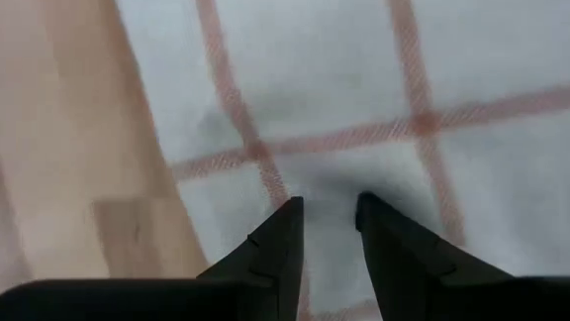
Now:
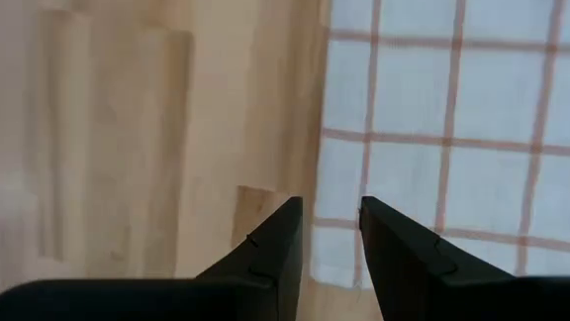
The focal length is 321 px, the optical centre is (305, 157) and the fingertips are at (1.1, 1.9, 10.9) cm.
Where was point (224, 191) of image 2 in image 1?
[75, 210]
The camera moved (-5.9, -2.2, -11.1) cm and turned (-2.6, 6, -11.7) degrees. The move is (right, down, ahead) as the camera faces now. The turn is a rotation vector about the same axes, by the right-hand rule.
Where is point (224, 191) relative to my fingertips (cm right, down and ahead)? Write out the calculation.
In image 1: (75, 210)
Lens distortion: small
With the camera's turn undone = (75, 210) rotated by (2.6, -6, 11.7) degrees = (16, 144)
Shift in x = 16 - 224 = -208 px
Pixels from centre = 16 - 305 = -289 px
Depth = (focal length * move right - pixels from centre * move ahead) / shift = (321 * (-5.9) - (-289) * (-11.1)) / (-208) = (-1893.9 - 3207.9) / (-208) = -5101.8 / (-208) = 24.5 cm
Right of the camera = (x - centre x) * depth / focal length = (224 - 305) * 24.5 / 321 = -6.2 cm
Down from the camera = (y - centre y) * depth / focal length = (191 - 157) * 24.5 / 321 = 2.6 cm
Offset = (right, down, depth) - fingertips = (-6.2, 2.6, 24.5) - (1.1, 1.9, 10.9) = (-7.3, 0.7, 13.6) cm
Would closing now pinch that exact spot? no
